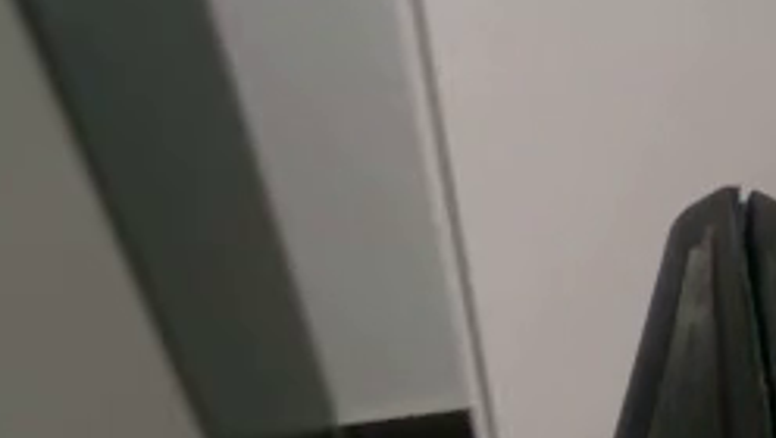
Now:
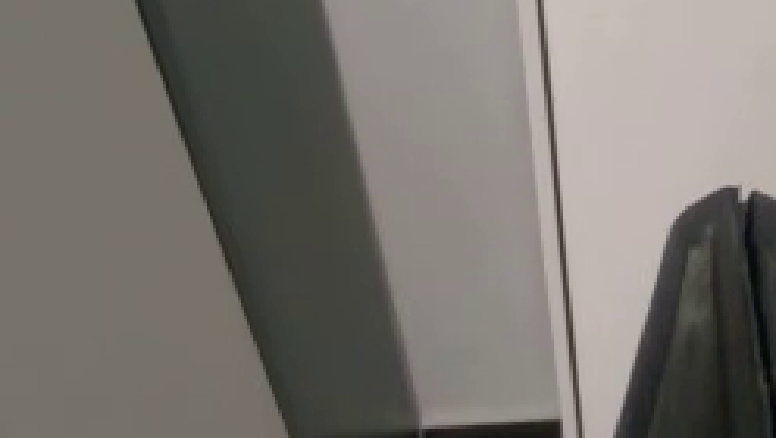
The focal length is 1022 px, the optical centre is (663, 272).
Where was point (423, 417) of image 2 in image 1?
[339, 414]
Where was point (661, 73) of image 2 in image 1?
[536, 47]
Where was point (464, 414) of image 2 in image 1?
[379, 408]
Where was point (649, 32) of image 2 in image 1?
[521, 8]
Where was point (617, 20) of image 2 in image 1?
out of view
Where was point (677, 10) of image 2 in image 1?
out of view
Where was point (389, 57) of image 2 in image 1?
[280, 55]
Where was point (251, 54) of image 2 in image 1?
[137, 53]
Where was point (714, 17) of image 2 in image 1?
out of view
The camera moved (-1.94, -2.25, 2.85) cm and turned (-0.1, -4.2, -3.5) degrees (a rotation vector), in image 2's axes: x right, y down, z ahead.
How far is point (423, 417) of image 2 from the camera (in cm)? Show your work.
Match in image 1: (339, 414)
Lens distortion: small
Corrected for the turn = (339, 414) rotated by (0.1, 4.2, 3.5) degrees = (412, 392)
Parallax in y = 392 - 417 = -25 px
Pixels from centre = 392 - 272 = 120 px
Depth = (focal length * move down - pixels from centre * move ahead) / parallax = (1022 * (-2.25) - 120 * 2.85) / (-25) = (-2299.5 - 342) / (-25) = -2641.5 / (-25) = 105.7 cm
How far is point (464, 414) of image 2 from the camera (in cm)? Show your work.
Match in image 1: (379, 408)
Lens distortion: small
Corrected for the turn = (379, 408) rotated by (0.1, 4.2, 3.5) degrees = (451, 389)
Parallax in y = 389 - 414 = -25 px
Pixels from centre = 389 - 272 = 117 px
Depth = (focal length * move down - pixels from centre * move ahead) / parallax = (1022 * (-2.25) - 117 * 2.85) / (-25) = (-2299.5 - 333.45) / (-25) = -2632.95 / (-25) = 105.3 cm
